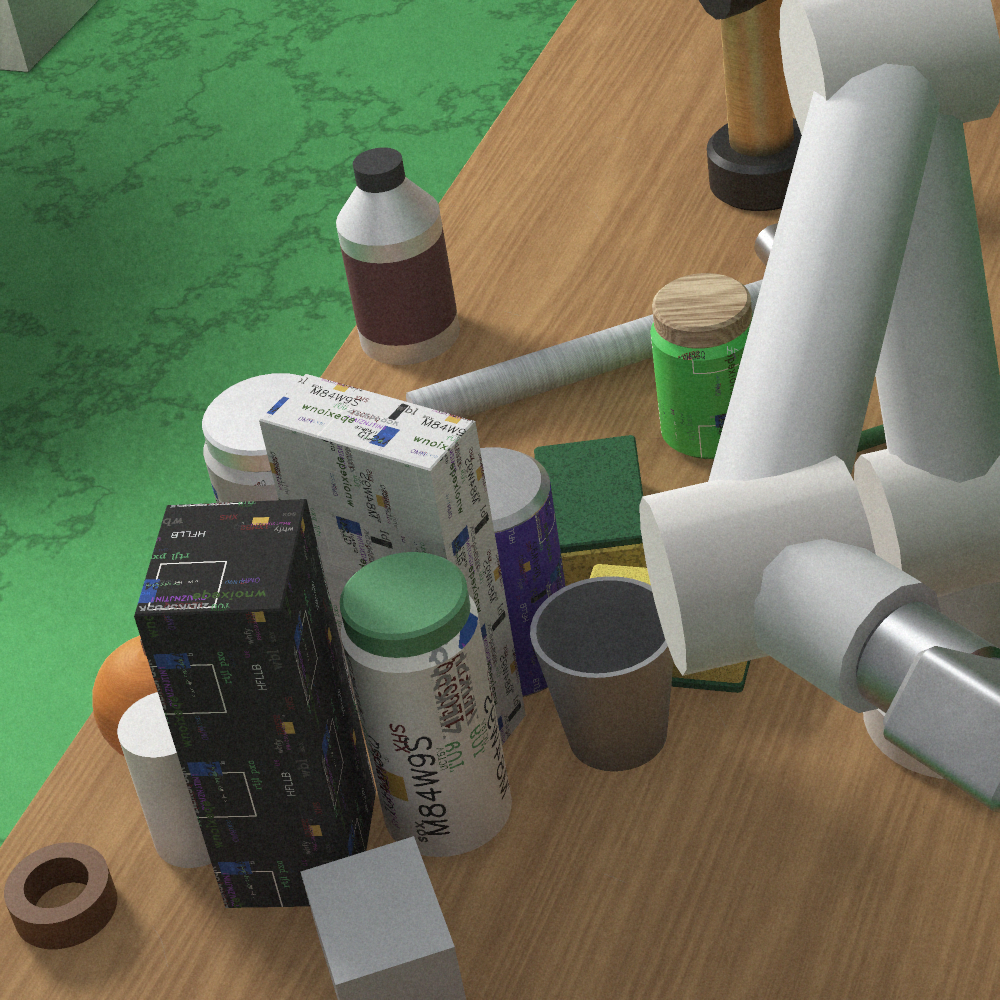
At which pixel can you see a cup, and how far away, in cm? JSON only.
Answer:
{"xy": [606, 641], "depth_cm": 116.6}

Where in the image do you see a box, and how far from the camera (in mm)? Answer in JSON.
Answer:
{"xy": [256, 695], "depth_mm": 1016}

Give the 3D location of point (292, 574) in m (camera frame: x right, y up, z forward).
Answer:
(-0.091, -0.032, 1.004)

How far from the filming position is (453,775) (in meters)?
1.08

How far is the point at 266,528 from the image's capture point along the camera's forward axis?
1023mm

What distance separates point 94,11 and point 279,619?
8.291ft

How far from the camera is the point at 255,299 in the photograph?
271.8 centimetres

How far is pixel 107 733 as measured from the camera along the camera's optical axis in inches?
45.97

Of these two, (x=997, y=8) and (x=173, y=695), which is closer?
(x=173, y=695)

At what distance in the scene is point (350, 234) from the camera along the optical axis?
1389mm

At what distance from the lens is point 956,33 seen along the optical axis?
38.46 inches

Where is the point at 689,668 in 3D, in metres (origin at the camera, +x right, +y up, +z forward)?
(0.073, -0.065, 0.886)

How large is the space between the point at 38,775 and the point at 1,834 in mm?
74

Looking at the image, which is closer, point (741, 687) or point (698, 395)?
point (741, 687)

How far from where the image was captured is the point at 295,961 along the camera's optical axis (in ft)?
3.56

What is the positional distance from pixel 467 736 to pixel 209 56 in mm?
2276

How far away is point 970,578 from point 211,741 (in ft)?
1.15

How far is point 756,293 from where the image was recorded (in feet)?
4.61

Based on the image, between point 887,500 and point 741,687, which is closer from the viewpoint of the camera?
point 887,500
